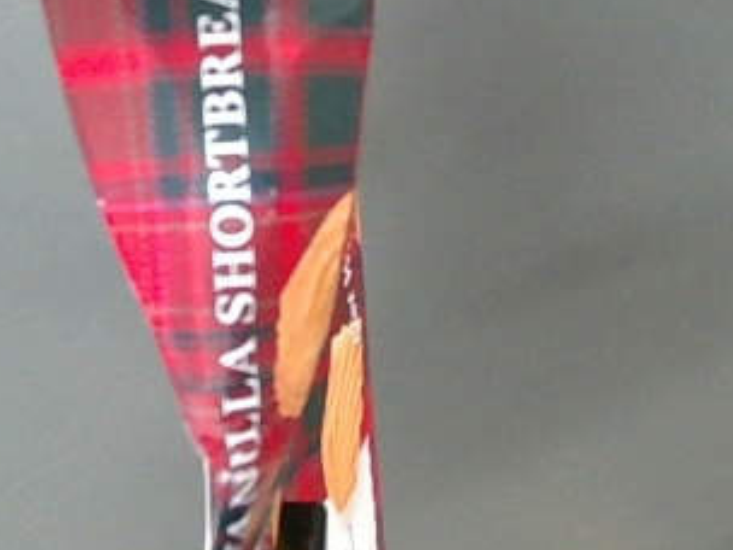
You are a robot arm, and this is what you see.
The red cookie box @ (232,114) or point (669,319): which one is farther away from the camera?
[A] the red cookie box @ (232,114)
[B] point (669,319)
[B]
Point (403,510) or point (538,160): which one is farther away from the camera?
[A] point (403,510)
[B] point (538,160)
[A]
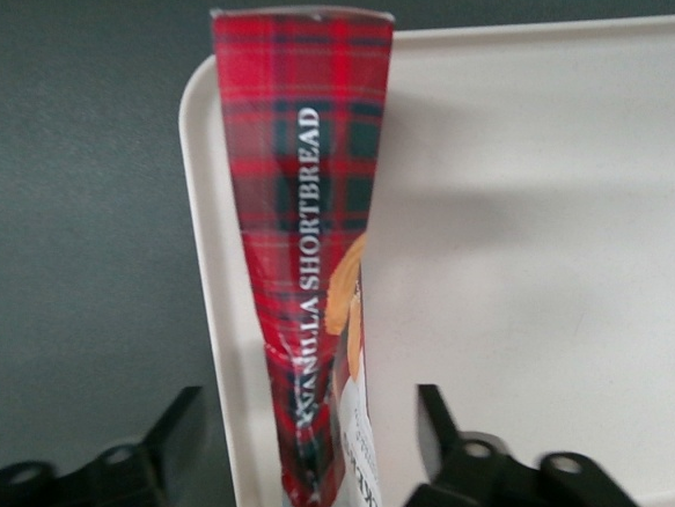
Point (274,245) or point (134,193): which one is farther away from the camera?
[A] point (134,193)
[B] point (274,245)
[A]
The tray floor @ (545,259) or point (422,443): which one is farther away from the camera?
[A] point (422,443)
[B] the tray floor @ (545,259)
[B]
